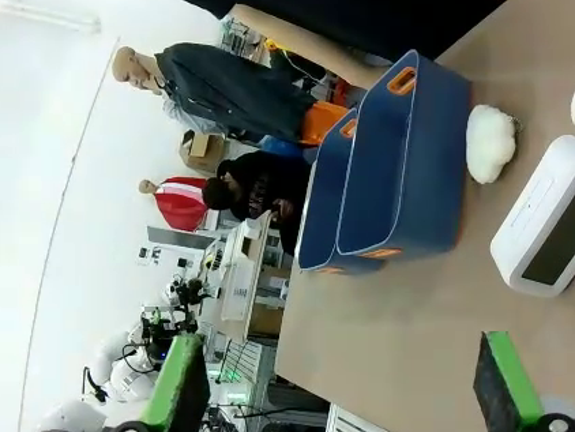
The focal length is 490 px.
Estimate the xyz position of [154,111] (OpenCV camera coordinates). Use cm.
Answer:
(-145.1, -112.8, 514.9)

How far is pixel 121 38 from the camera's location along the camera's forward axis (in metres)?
4.881

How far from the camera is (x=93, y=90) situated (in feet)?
15.946

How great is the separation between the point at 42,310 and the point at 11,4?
3.142 m

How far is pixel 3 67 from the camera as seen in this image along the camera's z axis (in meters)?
4.495

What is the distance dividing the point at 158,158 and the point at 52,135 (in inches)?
46.05

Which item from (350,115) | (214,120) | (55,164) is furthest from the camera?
(55,164)

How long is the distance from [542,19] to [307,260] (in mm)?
590

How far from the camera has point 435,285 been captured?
0.618 m

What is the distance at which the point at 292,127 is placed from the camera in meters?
2.300

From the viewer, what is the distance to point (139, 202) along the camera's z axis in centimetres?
496.4

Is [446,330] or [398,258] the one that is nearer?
[446,330]

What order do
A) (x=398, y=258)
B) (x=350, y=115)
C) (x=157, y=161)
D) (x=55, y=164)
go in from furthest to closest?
(x=157, y=161) > (x=55, y=164) > (x=350, y=115) > (x=398, y=258)

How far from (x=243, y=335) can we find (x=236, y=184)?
3.923 feet

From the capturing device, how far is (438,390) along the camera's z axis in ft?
1.807

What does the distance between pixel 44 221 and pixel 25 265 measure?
18.66 inches

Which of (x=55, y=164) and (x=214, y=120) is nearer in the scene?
(x=214, y=120)

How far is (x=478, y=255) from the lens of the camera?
54.2cm

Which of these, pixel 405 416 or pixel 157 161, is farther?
pixel 157 161

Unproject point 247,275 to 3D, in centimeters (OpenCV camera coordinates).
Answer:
(-18.0, 26.6, 218.0)

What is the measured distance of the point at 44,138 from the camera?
4.604 meters

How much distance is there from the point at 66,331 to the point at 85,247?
862 millimetres

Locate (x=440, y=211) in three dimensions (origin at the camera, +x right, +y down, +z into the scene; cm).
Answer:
(18.6, -0.5, 57.9)
